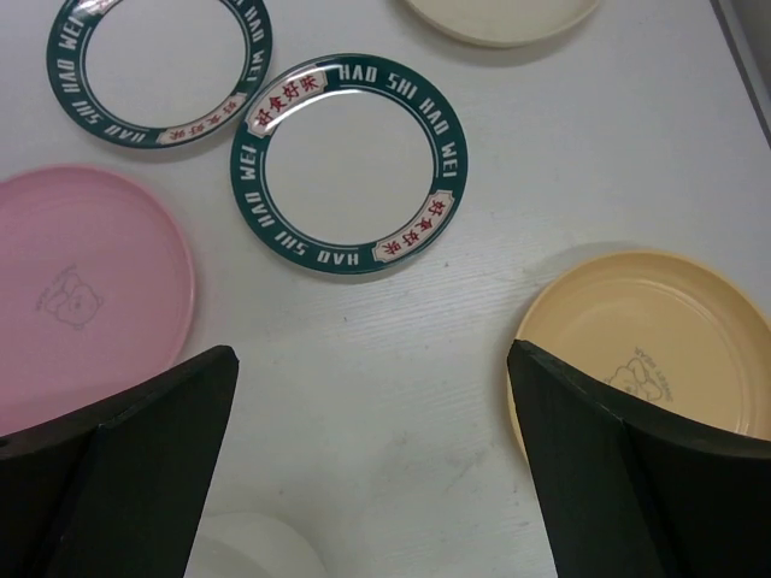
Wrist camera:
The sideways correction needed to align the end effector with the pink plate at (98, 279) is 21 cm left.
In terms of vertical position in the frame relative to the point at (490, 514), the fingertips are further up.
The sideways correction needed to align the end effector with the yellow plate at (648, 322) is 20 cm right.
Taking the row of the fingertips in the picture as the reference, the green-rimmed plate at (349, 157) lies above it.
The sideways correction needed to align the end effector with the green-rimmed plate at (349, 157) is 2 cm left.
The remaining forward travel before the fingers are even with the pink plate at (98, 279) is 15 cm.
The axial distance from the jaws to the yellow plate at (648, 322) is 13 cm.
